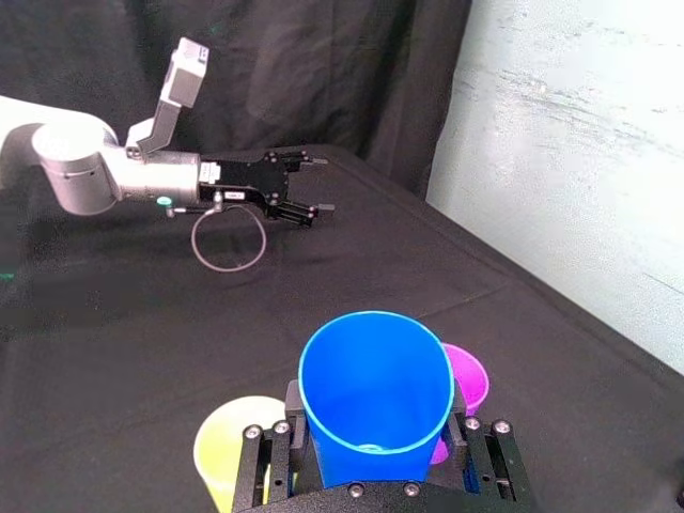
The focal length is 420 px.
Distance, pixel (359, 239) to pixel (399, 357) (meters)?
approx 0.442m
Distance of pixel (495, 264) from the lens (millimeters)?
The camera is 588mm from pixel (495, 264).
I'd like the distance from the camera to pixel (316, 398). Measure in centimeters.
17.9cm or so.
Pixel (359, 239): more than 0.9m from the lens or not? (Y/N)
N
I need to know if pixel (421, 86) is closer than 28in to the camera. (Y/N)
N
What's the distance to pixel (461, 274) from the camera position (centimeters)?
I'd estimate 56.1cm.
